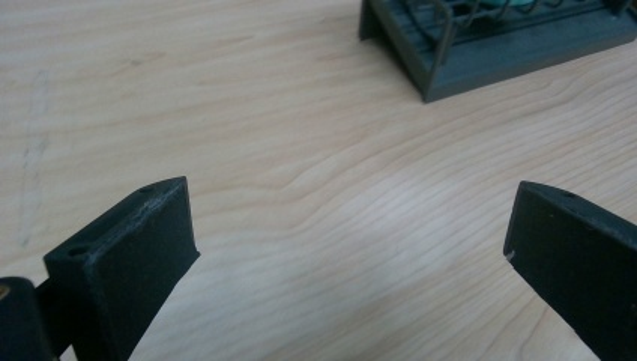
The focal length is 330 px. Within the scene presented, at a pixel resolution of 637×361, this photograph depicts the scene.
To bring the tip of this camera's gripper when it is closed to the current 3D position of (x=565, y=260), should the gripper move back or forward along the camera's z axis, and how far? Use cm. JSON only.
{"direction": "back", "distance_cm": 4.4}

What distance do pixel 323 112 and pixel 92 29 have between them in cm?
22.1

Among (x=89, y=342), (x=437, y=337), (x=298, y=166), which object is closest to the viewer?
(x=89, y=342)

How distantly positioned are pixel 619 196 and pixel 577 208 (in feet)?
0.504

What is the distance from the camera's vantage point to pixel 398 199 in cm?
17.1

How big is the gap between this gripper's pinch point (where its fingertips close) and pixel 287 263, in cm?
5.1

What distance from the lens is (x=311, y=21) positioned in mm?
292

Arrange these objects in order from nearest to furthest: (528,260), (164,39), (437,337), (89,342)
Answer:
(89,342) → (528,260) → (437,337) → (164,39)

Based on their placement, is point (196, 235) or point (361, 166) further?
point (361, 166)

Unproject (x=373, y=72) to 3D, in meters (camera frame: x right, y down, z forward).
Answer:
(0.041, -0.080, 0.243)

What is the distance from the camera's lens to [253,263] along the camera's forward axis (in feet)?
0.482

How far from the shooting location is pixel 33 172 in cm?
17.6

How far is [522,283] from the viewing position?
5.67 inches

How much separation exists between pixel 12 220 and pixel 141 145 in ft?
0.225

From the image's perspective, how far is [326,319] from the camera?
133 millimetres

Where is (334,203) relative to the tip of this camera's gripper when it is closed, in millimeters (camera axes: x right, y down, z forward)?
(-2, 4, 55)

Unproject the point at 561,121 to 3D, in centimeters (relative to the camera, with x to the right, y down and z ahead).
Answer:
(16.1, -4.0, 21.4)

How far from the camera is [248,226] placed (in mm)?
159

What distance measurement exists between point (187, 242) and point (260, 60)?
200mm

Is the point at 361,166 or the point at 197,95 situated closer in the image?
the point at 361,166

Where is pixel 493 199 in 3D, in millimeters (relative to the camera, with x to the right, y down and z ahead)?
(93, 10, 172)

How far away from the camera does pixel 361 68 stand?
0.808ft

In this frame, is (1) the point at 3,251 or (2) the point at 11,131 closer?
(1) the point at 3,251

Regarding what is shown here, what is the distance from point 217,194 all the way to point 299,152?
5.2cm

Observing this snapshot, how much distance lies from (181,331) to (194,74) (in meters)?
0.178

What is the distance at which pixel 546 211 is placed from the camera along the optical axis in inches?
2.89

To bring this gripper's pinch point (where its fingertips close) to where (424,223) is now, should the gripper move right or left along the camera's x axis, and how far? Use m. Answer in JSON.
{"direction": "right", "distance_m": 0.043}
